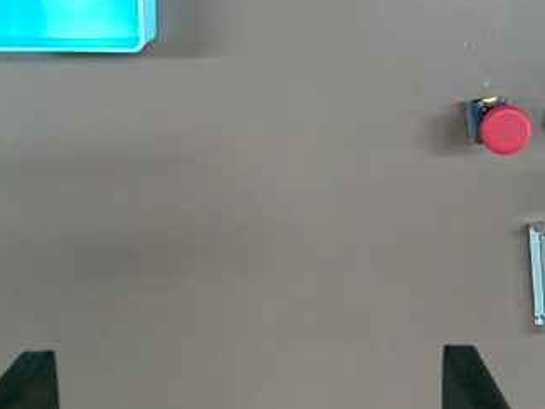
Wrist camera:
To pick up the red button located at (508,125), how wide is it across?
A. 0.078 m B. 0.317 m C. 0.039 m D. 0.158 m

C.

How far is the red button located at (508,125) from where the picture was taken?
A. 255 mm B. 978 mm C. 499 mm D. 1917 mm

C.

